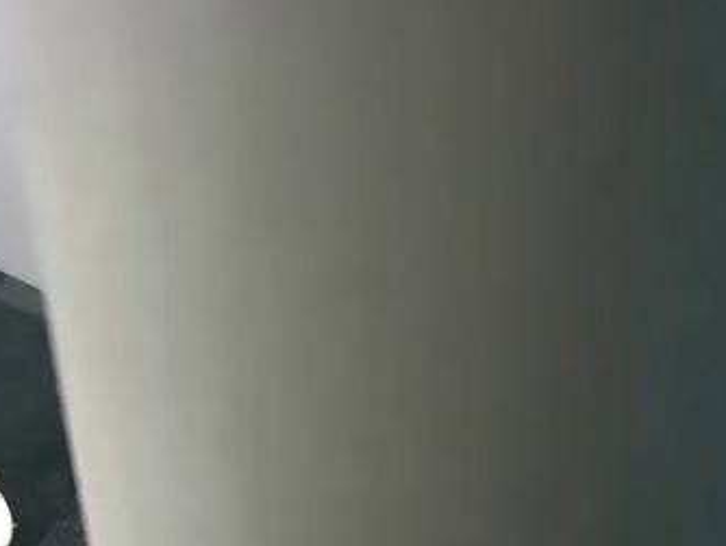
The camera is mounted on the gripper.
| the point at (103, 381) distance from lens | 5.0 cm |
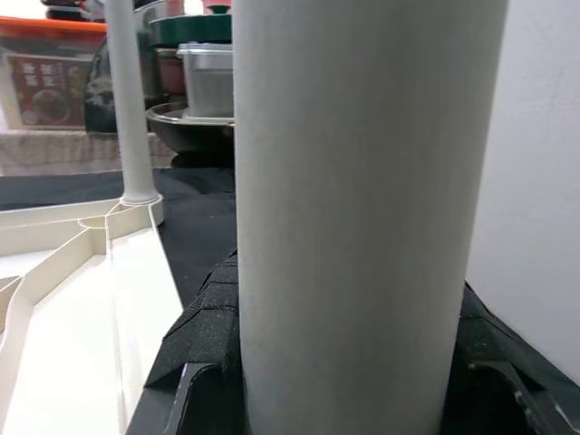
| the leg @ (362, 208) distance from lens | 5.4 cm |
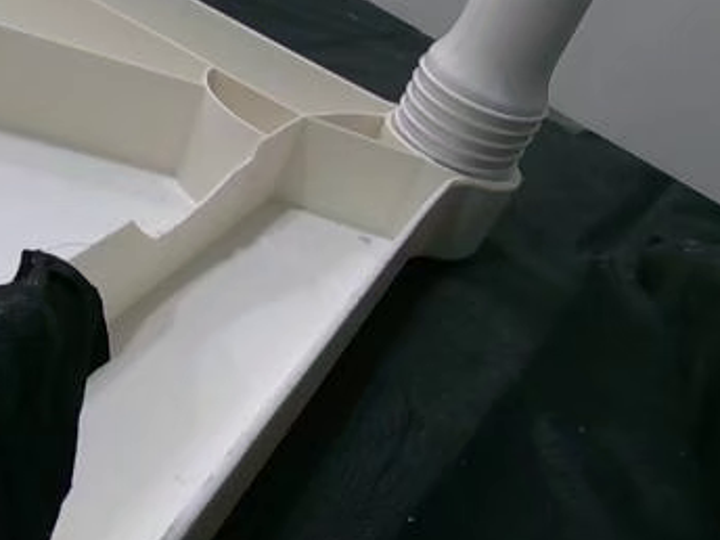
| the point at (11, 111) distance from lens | 27.6 cm |
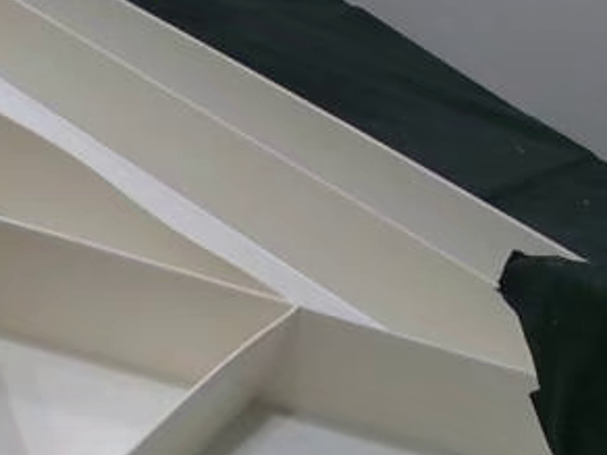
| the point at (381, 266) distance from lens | 29.2 cm |
